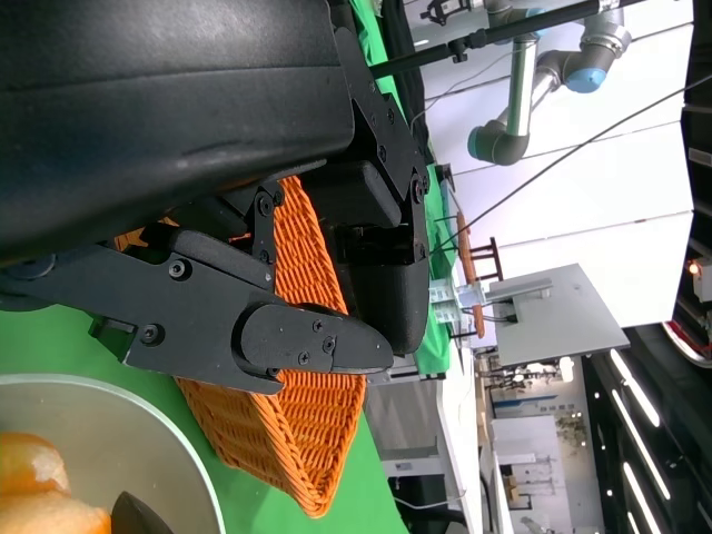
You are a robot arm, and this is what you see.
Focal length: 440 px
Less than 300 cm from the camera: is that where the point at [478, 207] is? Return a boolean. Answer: true
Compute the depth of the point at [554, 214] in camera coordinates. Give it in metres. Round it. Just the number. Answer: 1.91
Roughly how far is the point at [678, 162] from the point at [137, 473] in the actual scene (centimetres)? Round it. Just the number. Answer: 211
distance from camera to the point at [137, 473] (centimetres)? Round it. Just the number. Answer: 21
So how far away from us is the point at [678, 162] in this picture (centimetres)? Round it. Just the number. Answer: 173
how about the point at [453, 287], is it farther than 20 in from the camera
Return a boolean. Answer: true
